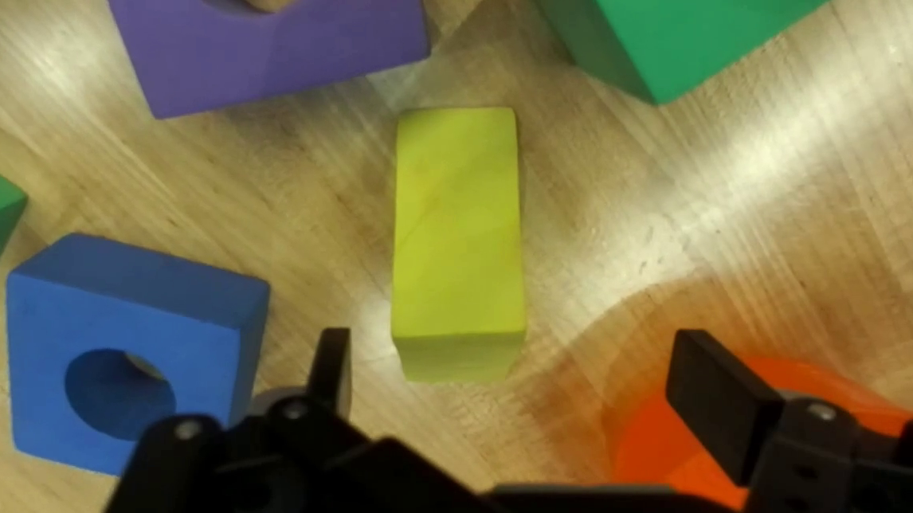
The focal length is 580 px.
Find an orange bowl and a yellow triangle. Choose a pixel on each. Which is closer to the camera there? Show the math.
Orange bowl: at (666, 444), depth ≈ 19.3 cm
Yellow triangle: at (458, 229), depth ≈ 17.0 cm
Compare the depths: 17.0 < 19.3
Answer: yellow triangle
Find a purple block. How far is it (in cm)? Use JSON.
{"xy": [268, 53], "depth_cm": 14.8}
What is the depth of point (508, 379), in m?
0.232
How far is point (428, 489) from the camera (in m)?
0.086
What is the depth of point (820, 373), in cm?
20.7
